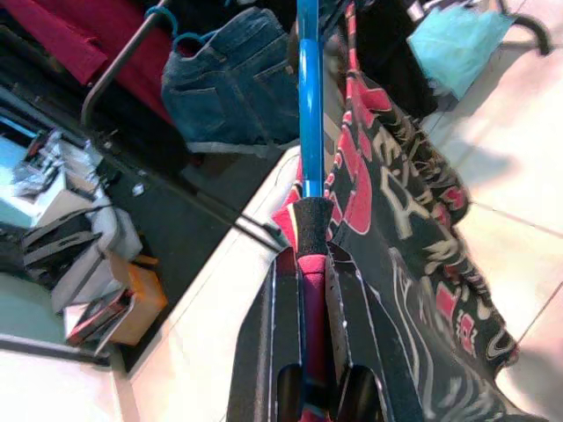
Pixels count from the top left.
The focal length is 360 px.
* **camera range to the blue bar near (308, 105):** 4.8 inches
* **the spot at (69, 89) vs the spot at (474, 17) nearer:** the spot at (69, 89)
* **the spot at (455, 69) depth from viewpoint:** 43.2 inches
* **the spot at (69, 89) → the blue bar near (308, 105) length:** 32.1 inches
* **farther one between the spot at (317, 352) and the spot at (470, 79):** the spot at (470, 79)
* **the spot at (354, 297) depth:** 3.1 inches
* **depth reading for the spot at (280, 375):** 2.6 inches
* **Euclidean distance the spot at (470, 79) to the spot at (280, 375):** 49.9 inches
